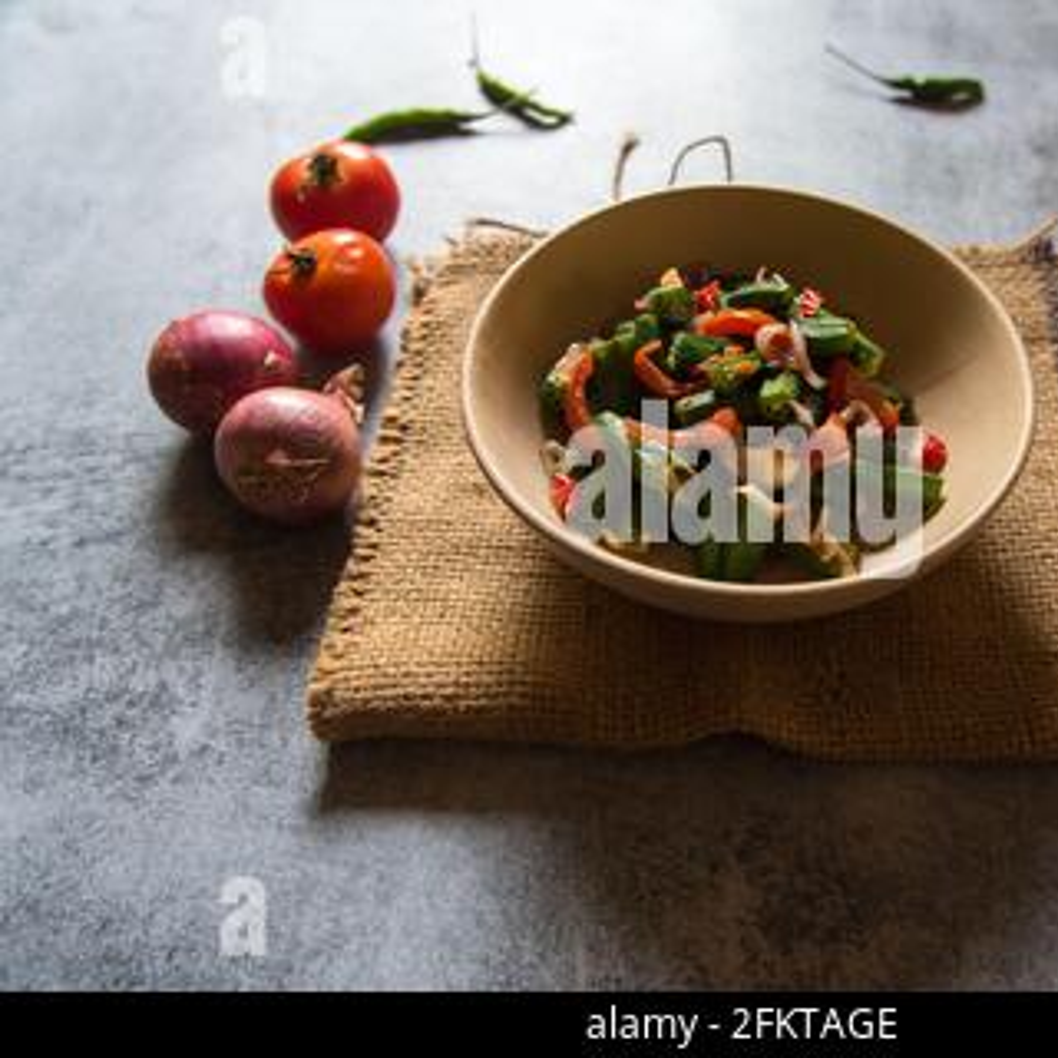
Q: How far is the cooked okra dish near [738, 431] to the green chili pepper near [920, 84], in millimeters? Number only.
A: 304
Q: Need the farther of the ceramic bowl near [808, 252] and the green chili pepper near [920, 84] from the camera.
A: green chili pepper
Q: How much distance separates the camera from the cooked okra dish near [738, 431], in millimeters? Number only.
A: 559
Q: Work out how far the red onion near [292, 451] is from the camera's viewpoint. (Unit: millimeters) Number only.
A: 568
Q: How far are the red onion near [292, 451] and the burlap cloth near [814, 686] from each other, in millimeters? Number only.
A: 192
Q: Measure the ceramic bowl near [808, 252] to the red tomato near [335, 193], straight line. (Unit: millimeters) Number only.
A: 193
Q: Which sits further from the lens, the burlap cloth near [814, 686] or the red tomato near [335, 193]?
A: red tomato
